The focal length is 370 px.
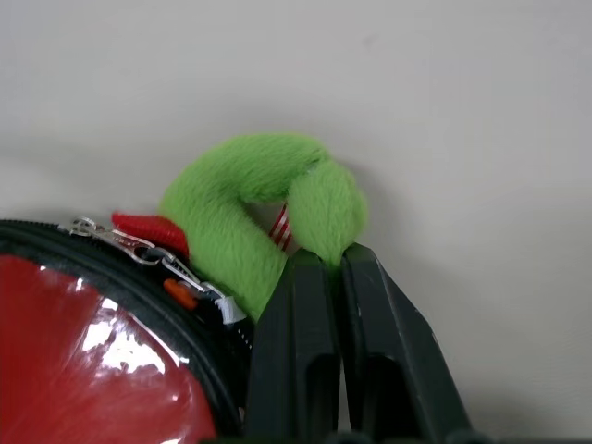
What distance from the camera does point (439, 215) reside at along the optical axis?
11.2 cm

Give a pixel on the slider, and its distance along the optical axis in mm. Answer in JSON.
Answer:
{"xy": [140, 245], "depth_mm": 95}

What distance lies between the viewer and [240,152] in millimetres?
96

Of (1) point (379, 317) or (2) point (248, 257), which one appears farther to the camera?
(2) point (248, 257)

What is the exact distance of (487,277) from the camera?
0.343 feet

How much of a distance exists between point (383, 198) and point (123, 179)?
89mm

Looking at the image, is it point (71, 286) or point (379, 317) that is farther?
point (71, 286)

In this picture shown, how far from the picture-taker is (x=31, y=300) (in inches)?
4.03

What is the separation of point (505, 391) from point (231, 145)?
95 mm

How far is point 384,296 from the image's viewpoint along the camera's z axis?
0.227 feet

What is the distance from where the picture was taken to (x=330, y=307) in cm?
6.8

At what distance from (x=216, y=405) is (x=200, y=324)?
0.020 meters

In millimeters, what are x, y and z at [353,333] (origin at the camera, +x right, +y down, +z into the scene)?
(11, 20, 65)

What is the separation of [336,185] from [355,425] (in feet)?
0.170

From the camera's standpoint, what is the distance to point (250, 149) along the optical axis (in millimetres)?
96

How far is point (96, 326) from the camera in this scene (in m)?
0.099

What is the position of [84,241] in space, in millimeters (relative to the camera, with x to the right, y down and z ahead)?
(-55, 5, 96)
